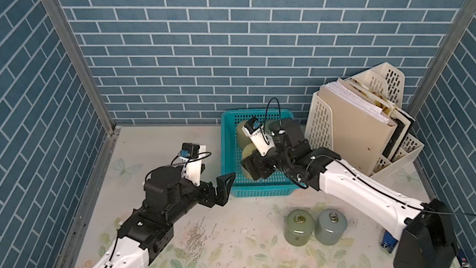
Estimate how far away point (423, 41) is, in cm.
100.3
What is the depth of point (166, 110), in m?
1.226
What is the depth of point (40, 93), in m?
0.858
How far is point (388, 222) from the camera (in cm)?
51.5
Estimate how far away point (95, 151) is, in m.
1.186
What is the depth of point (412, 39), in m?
0.999
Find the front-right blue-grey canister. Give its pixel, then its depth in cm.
(331, 222), 87.5 cm
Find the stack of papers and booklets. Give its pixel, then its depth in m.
(359, 97), 0.886 m
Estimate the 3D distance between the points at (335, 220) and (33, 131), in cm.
85.6
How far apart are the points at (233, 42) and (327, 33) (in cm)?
30.0
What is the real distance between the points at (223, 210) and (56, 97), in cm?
61.4
